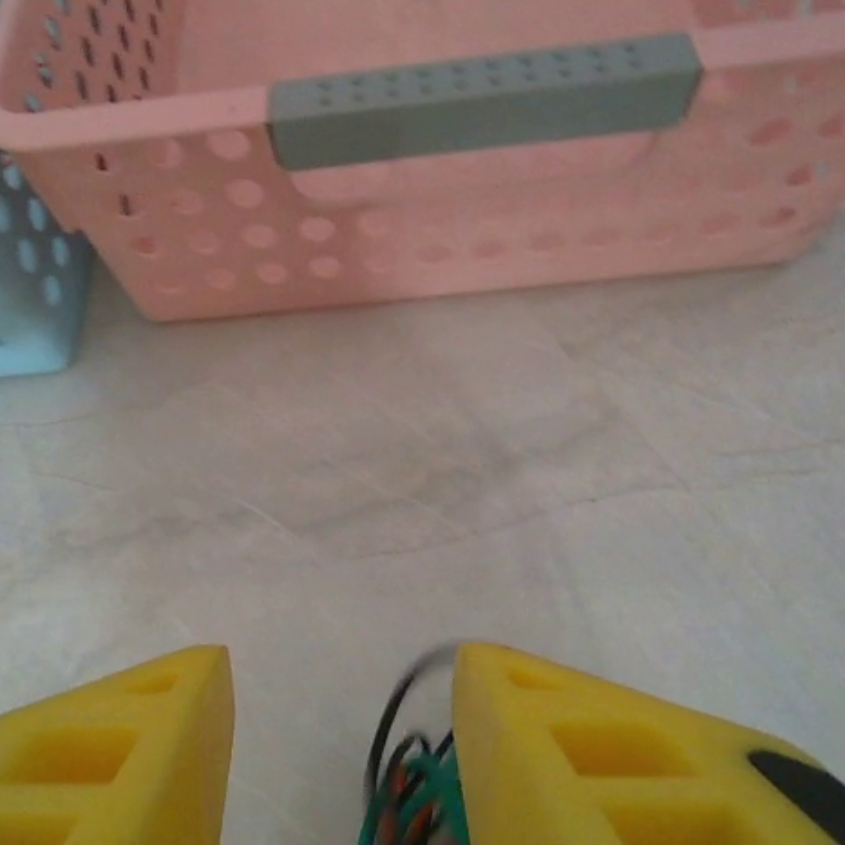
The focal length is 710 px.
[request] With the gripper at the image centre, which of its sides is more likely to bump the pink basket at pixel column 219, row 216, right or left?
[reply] left
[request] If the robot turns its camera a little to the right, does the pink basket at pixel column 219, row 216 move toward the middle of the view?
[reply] no
